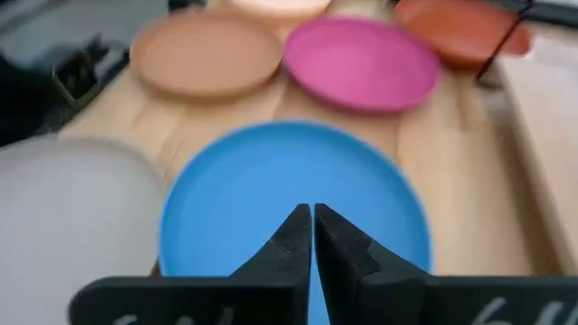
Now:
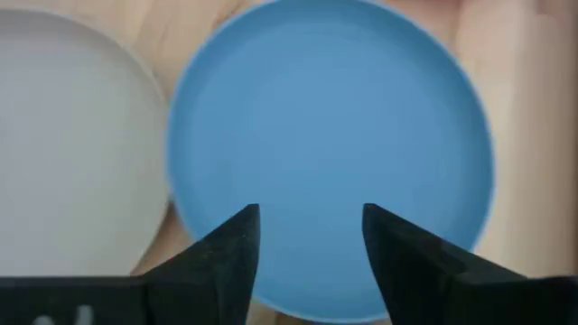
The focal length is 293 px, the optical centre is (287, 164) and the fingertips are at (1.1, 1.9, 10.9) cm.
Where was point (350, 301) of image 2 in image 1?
out of view
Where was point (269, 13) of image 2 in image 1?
[248, 133]
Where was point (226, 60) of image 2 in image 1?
[215, 163]
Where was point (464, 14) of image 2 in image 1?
[402, 135]
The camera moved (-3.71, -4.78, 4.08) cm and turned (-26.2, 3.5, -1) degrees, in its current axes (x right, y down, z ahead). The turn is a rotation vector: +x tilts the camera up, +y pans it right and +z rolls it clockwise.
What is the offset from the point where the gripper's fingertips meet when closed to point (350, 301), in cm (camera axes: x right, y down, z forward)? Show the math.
Match in image 1: out of view, so can't triangulate
Depth ≈ 17.3 cm
Right of the camera = (x - centre x) * depth / focal length = (350 - 287) * 17.3 / 293 = 3.7 cm
Down from the camera = (y - centre y) * depth / focal length = (301 - 164) * 17.3 / 293 = 8.1 cm
From the fingertips = (right, down, depth) - fingertips = (3.7, 8.1, 17.3) - (1.1, 1.9, 10.9) = (2.6, 6.2, 6.4) cm
Is that point where the fingertips would close? no
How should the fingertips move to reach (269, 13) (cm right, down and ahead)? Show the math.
Match in image 1: (248, 133)
Lens distortion: small
Corrected for the turn = (248, 133) rotated by (26.2, -3.5, 1) degrees = (223, -23)
Shift in x = 223 - 269 = -46 px
Pixels from centre = 223 - 287 = -64 px
Depth = (focal length * move right - pixels from centre * move ahead) / shift = (293 * (-3.71) - (-64) * 4.08) / (-46) = (-1087.03 - (-261.12)) / (-46) = -825.91 / (-46) = 18.0 cm
Right of the camera = (x - centre x) * depth / focal length = (269 - 287) * 18.0 / 293 = -1.1 cm
Down from the camera = (y - centre y) * depth / focal length = (13 - 164) * 18.0 / 293 = -9.3 cm
From the fingertips = (right, down, depth) - fingertips = (-1.1, -9.3, 18.0) - (1.1, 1.9, 10.9) = (-2.2, -11.2, 7.1) cm
Is that point where the fingertips would close? no
